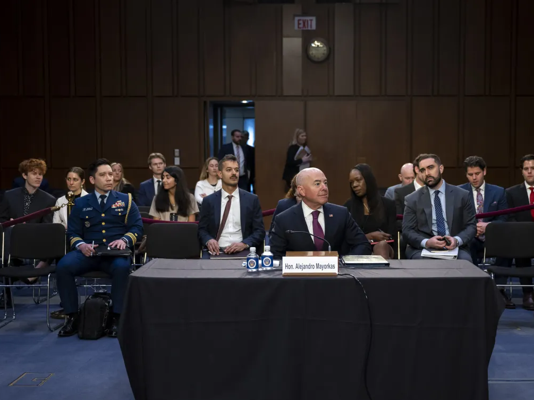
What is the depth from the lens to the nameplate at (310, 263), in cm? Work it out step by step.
Opposite edges: (281, 263), (338, 263)
True size across the line of sight ≈ 28.5 cm
Apparent size = 338 − 281 = 57 px
Focal length ≈ 640 px
Distance from the camera = focal length × true size / apparent size = 640 × 28.5 / 57 = 320.0 cm
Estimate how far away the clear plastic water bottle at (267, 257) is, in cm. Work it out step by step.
Opposite edges: (266, 245), (267, 269)
True size across the line of sight ≈ 13.1 cm
Apparent size = √((267 − 266)² + (269 − 245)²) = 24 px
Distance from the camera = focal length × true size / apparent size = 640 × 13.1 / 24 = 349.3 cm
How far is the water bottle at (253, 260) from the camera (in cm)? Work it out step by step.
Opposite edges: (252, 246), (251, 271)
True size across the line of sight ≈ 13.1 cm
Apparent size = √((252 − 251)² + (271 − 246)²) = 25 px
Distance from the camera = focal length × true size / apparent size = 640 × 13.1 / 25 = 335.4 cm
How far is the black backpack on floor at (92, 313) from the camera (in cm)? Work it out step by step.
Opposite edges: (97, 292), (93, 339)
True size across the line of sight ≈ 36.2 cm
Apparent size = √((97 − 93)² + (339 − 292)²) = 47 px
Distance from the camera = focal length × true size / apparent size = 640 × 36.2 / 47 = 492.9 cm
